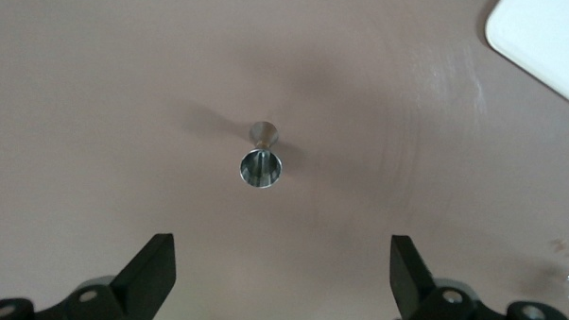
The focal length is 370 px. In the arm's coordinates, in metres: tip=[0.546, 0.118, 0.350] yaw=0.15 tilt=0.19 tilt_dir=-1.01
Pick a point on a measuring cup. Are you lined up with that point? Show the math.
Measuring cup: pixel (260, 161)
Going straight down, the gripper lands at: (277, 96)
Offset right in the picture ~ -0.023 m
Offset up in the picture ~ -0.056 m
Picture right, in the arm's axes = (cos(yaw), sin(yaw)) = (cos(0.15), sin(0.15)) = (0.989, 0.149)
Picture up, in the arm's axes = (-sin(yaw), cos(yaw)) = (-0.149, 0.989)
Move = offset right * picture right + offset up * picture up = -0.023 * (0.989, 0.149) + (-0.056) * (-0.149, 0.989) = (-0.014, -0.059) m
New position = tip + move = (0.546, 0.118) + (-0.014, -0.059) = (0.532, 0.059) m
Length of the move = sqrt((-0.014)**2 + (-0.059)**2) = 0.061 m
Lined up (within 0.02 m)? 0.061 >= 0.02, so no
